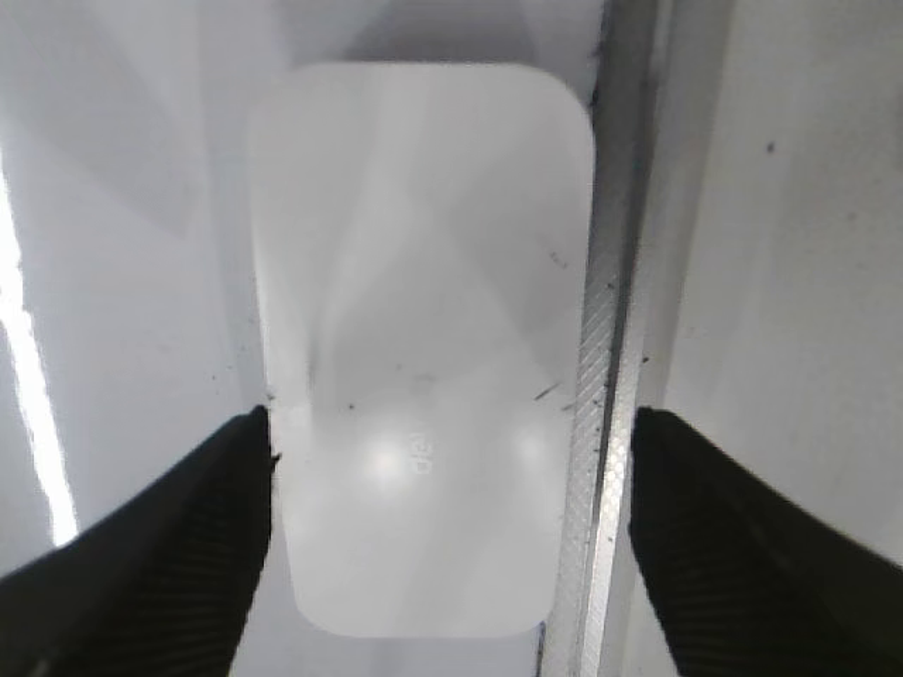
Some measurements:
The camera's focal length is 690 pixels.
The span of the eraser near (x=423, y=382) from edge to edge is 59 mm.
